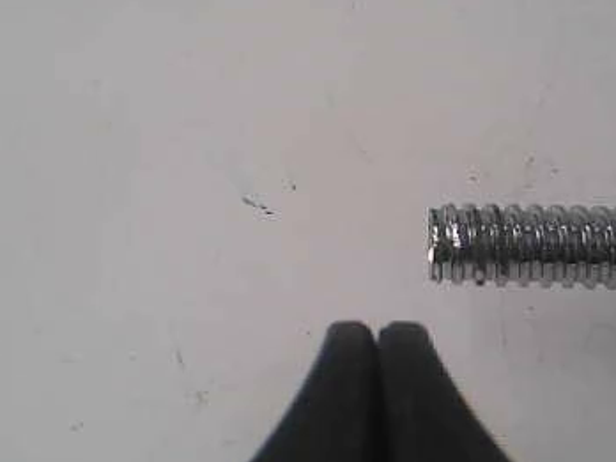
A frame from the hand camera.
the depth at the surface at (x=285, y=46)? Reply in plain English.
In camera coordinates, the surface at (x=285, y=46) has a depth of 39.1 cm.

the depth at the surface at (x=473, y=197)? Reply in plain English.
In camera coordinates, the surface at (x=473, y=197) has a depth of 32.2 cm.

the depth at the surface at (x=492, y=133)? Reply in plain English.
In camera coordinates, the surface at (x=492, y=133) has a depth of 34.6 cm.

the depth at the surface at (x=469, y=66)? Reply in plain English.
In camera coordinates, the surface at (x=469, y=66) has a depth of 37.7 cm.

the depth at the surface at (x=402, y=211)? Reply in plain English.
In camera coordinates, the surface at (x=402, y=211) has a depth of 31.9 cm.

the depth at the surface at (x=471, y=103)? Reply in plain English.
In camera coordinates, the surface at (x=471, y=103) has a depth of 35.9 cm.

